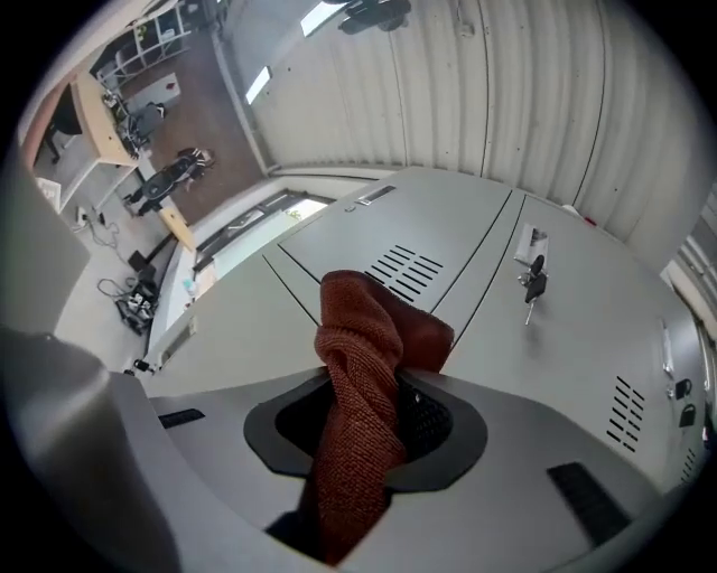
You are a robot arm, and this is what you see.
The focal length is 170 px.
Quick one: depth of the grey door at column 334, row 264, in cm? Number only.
19.0
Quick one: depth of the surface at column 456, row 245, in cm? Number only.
17.1
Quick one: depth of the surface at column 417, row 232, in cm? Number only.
20.1
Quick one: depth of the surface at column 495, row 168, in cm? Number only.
89.7
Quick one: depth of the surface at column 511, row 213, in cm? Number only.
19.7
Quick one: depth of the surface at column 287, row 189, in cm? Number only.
332.1
